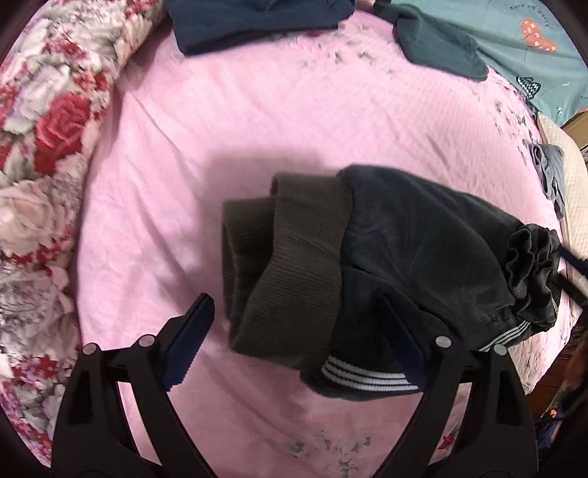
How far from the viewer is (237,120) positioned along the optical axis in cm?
17.6

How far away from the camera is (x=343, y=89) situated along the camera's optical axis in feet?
0.66

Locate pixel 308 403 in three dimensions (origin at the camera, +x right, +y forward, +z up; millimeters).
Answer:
(11, 135, -126)

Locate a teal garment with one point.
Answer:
(441,51)

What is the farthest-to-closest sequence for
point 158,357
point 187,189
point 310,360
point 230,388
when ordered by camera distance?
point 187,189 > point 230,388 > point 310,360 > point 158,357

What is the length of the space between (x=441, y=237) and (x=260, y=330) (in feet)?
0.38

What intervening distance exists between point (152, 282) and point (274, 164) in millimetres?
131

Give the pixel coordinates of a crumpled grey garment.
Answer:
(551, 172)

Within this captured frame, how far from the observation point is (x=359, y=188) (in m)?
0.12

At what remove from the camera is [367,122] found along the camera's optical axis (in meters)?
0.20

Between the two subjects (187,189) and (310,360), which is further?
(187,189)

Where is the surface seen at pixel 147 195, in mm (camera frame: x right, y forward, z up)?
(-116, 151, 32)

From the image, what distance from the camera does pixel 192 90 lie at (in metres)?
0.17

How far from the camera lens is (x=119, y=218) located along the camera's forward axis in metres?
0.15

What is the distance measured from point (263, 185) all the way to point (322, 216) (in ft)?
0.26

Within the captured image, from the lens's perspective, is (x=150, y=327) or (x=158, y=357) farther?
(x=150, y=327)

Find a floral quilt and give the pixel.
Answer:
[40, 165]

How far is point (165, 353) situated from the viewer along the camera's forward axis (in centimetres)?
6.4

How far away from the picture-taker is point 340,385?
9.0 cm

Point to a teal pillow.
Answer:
(532, 44)

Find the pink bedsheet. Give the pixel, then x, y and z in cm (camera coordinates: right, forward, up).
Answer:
(257, 128), at (-3.1, 17.7, 9.1)

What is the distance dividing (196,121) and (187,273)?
13.2 centimetres
